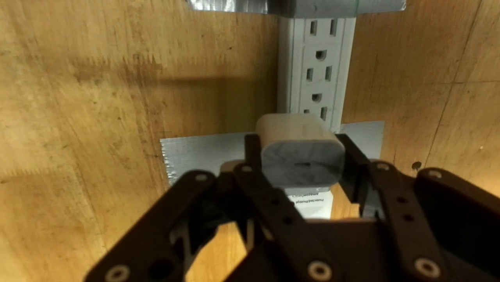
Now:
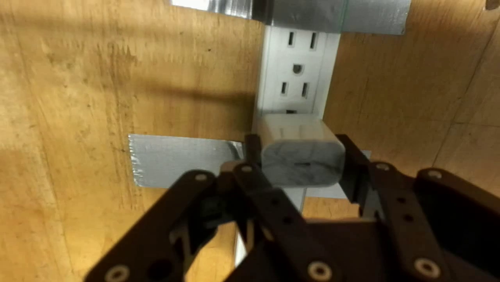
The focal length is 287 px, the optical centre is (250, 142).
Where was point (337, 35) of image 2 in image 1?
[353, 19]
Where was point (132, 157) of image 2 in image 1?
[165, 161]
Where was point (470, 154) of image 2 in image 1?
[470, 110]
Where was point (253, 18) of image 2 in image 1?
[269, 12]
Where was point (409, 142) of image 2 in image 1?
[417, 107]
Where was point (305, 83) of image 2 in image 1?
[328, 67]
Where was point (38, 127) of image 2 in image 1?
[70, 146]
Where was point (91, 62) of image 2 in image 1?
[118, 75]
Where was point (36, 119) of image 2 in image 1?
[68, 138]
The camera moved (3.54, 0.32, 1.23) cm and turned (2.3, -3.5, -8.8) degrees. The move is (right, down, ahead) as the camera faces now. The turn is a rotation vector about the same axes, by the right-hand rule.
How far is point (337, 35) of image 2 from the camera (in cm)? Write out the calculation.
Match in image 1: (353, 19)
Lens distortion: small
With the camera's turn undone = (353, 19) rotated by (-2.3, 3.5, 8.8) degrees = (389, 48)
Parallax in x = 389 - 337 = 52 px
Pixels from centre = 389 - 250 = 139 px
Depth = (focal length * move right - pixels from centre * move ahead) / parallax = (287 * 3.54 - 139 * 1.23) / 52 = (1015.98 - 170.97) / 52 = 845.01 / 52 = 16.3 cm
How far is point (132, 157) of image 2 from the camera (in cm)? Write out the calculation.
Match in image 1: (165, 161)
Lens distortion: small
With the camera's turn undone = (165, 161) rotated by (-2.3, 3.5, 8.8) degrees = (181, 160)
Parallax in x = 181 - 132 = 49 px
Pixels from centre = 181 - 250 = -69 px
Depth = (focal length * move right - pixels from centre * move ahead) / parallax = (287 * 3.54 - (-69) * 1.23) / 49 = (1015.98 - (-84.87)) / 49 = 1100.85 / 49 = 22.5 cm
